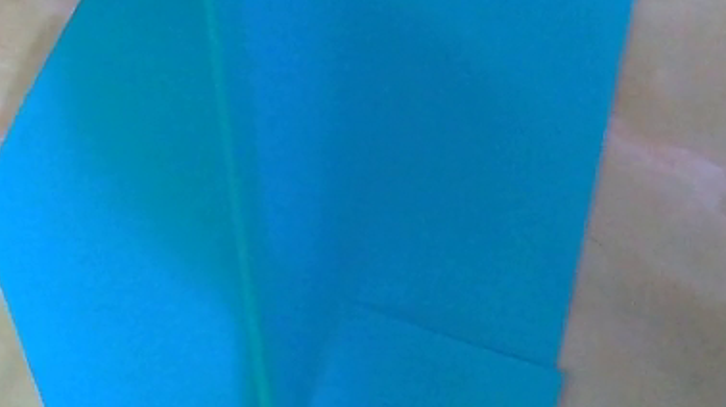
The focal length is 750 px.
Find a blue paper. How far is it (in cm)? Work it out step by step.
Pixel: (285, 202)
Endpoints: (24, 106), (584, 214)
Span in pixels = √((584 - 24)² + (214 - 106)²) = 570 px
Actual span ≈ 9.7 cm
Distance from the camera = focal length · actual span / span in pixels = 750 · 9.7 / 570 = 12.8 cm
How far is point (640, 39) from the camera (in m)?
0.13
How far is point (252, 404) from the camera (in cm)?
11.1
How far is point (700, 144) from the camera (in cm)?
12.1
